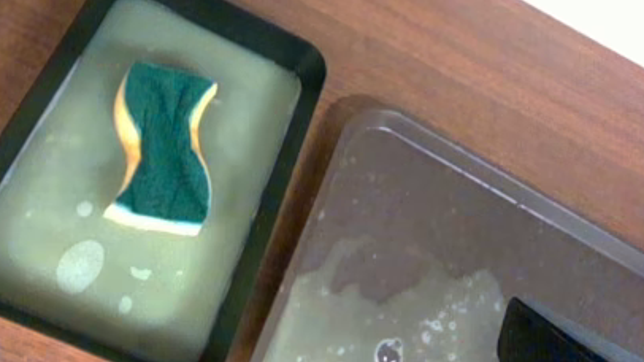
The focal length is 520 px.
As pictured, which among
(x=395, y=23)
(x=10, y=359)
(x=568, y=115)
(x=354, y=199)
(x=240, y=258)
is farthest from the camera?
(x=568, y=115)

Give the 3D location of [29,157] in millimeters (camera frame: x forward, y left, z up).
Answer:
(332, 202, 15)

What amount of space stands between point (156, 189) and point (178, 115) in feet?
0.187

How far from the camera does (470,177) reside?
1.615 ft

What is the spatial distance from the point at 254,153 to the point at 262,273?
93mm

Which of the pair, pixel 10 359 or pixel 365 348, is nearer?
pixel 10 359

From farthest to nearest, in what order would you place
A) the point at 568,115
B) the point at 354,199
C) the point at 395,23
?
the point at 568,115 → the point at 395,23 → the point at 354,199

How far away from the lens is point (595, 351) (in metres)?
0.080

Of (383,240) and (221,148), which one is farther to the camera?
(383,240)

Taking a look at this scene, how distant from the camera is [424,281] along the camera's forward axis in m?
0.441

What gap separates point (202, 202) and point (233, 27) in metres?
0.156

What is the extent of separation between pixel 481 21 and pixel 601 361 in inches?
21.25

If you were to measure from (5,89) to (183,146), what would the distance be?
13.7cm

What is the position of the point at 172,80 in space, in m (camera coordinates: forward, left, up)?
(0.359, 0.109, 0.073)

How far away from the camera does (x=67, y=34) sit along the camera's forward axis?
1.111ft

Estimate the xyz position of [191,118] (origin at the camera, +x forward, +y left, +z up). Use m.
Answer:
(0.361, 0.095, 0.045)

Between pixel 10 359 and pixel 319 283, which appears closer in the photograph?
pixel 10 359

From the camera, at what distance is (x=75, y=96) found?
1.172ft

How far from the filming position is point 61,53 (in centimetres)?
33.7

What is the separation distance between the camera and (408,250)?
44.3 centimetres

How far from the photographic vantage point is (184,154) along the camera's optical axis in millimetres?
351

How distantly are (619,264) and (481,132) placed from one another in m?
0.181

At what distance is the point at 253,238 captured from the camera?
0.383 metres
